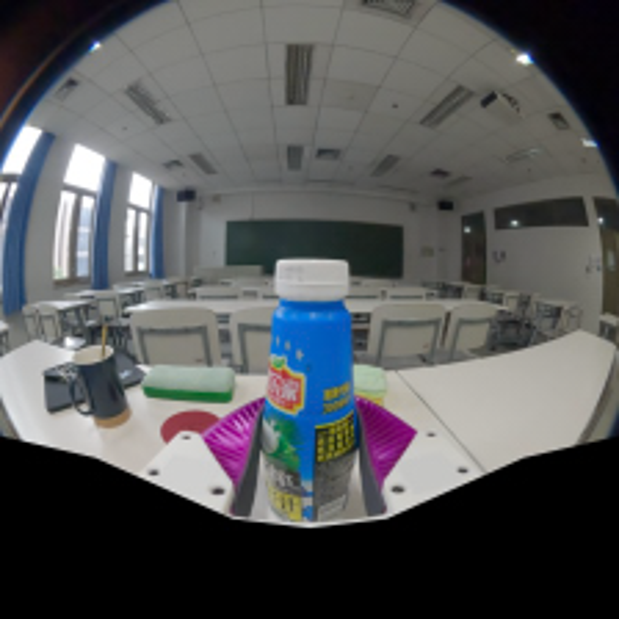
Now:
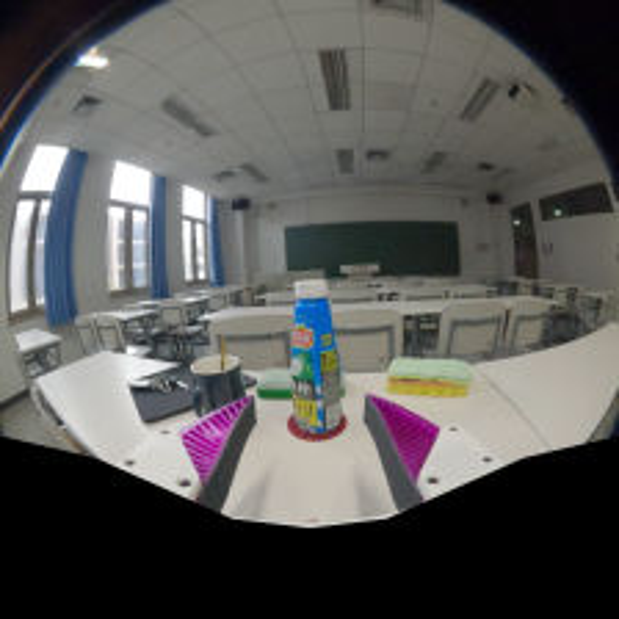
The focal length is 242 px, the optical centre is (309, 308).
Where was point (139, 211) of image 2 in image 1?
[88, 197]
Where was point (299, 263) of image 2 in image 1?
[238, 258]
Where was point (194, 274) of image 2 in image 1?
[134, 266]
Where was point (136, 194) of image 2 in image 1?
[88, 180]
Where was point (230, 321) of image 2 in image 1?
[151, 314]
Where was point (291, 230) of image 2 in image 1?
[233, 225]
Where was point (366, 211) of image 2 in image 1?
[310, 209]
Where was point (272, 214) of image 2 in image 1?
[215, 207]
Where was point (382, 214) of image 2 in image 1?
[326, 213]
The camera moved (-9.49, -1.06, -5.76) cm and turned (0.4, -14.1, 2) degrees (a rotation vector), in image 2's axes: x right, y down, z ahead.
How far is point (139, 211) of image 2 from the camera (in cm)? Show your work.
Same point in image 1: (88, 197)
Lens distortion: too large to triangulate
Depth ≈ 343.1 cm
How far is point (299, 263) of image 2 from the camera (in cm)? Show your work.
Same point in image 1: (238, 258)
Lens distortion: small
With the camera's turn undone = (238, 258) rotated by (-0.4, 14.1, -2) degrees = (298, 263)
Shift in x = 298 - 299 = -1 px, too small to triangulate
Depth ≈ 620.1 cm
